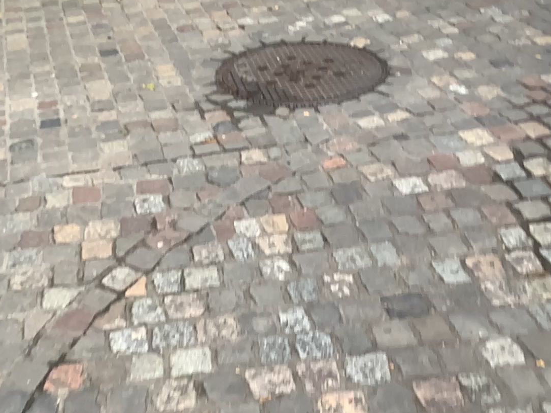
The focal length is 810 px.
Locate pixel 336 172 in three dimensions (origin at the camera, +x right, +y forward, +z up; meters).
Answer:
(0.20, 2.69, 0.12)

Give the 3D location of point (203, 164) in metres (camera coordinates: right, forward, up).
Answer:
(-0.25, 2.76, 0.14)

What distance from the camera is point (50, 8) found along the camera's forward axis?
4.35 metres

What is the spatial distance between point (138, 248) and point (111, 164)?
518 millimetres

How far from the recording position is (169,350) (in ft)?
6.50

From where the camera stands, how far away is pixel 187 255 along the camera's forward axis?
231cm

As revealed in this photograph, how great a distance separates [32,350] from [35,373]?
0.28 feet

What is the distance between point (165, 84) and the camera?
334 cm

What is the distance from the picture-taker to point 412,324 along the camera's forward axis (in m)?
2.06

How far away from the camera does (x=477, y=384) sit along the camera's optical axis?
74.2 inches

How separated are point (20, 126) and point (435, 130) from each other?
1548mm

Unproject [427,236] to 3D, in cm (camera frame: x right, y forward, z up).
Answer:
(44, 238, -9)

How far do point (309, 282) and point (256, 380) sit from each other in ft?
1.29

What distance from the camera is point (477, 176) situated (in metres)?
2.65

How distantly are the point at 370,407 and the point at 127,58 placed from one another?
2.30m

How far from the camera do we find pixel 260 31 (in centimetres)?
387

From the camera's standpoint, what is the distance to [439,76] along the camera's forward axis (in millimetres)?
3314
